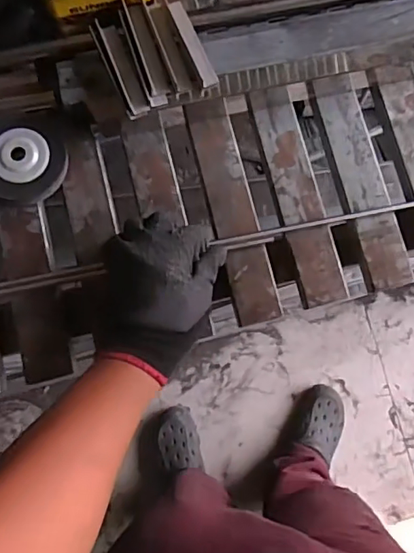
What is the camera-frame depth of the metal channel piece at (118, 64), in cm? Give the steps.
Opposite edges: (96, 21), (136, 117)
True span across the view ≈ 10.7 cm
Apparent span = √((136 - 96)² + (117 - 21)²) = 104 px
Focal length ≈ 520 px
Depth = focal length × true span / apparent span = 520 × 10.7 / 104 = 53.5 cm
